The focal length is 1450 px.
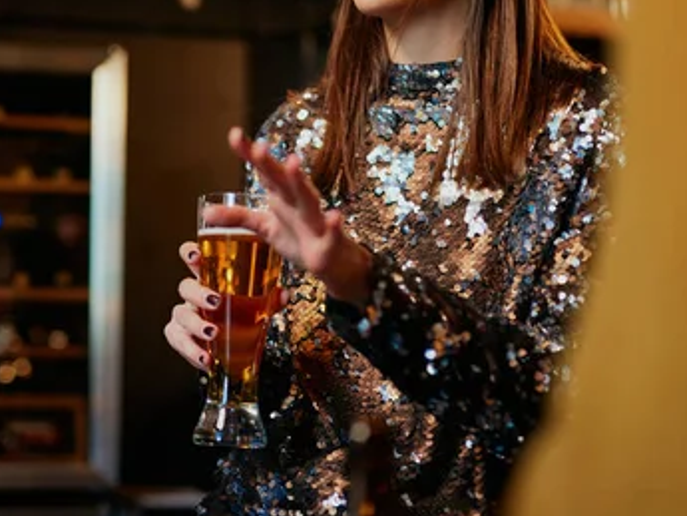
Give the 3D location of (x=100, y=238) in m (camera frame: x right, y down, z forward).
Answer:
(-1.05, -0.09, 6.25)

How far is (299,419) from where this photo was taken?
1929 millimetres

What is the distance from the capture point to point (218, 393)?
186cm

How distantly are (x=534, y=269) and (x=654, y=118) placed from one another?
1104 mm

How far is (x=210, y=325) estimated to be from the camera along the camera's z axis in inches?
72.3

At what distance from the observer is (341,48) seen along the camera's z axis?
2.17 metres

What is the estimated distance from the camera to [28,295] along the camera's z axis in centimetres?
630

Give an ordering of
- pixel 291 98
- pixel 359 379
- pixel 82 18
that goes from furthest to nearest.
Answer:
pixel 82 18, pixel 291 98, pixel 359 379

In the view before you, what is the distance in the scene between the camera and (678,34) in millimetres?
769

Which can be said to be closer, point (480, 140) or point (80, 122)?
point (480, 140)

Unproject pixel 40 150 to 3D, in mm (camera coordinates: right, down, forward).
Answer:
(-1351, -480, 6456)

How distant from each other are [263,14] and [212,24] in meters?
0.23

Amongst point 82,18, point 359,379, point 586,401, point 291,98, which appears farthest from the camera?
point 82,18

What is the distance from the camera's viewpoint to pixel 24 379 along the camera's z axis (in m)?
6.38

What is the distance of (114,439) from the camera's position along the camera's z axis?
6098 millimetres

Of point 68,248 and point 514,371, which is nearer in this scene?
point 514,371

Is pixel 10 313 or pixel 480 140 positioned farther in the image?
pixel 10 313

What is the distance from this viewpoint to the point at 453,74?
2.04 metres

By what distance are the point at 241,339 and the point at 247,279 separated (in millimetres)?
92

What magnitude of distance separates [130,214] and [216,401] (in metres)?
4.34

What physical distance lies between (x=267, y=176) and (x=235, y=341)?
1.67 feet

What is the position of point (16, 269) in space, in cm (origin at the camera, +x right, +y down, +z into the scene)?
(-144, 5, 639)

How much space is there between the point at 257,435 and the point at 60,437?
4712 millimetres
